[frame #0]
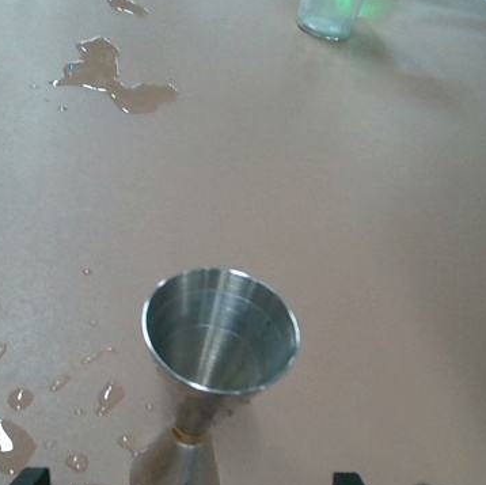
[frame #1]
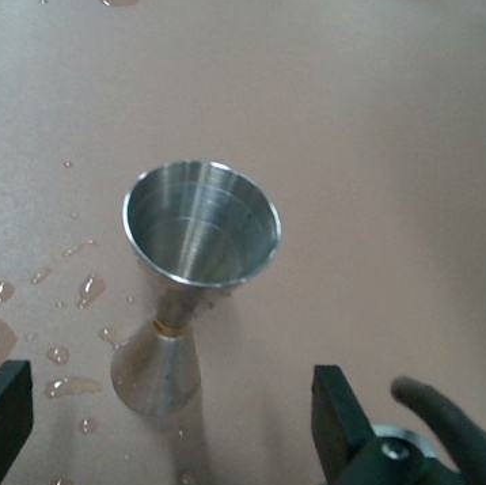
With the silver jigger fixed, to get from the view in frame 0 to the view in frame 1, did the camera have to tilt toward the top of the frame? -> no
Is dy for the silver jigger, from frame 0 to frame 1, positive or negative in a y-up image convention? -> positive
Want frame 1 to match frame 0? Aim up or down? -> up
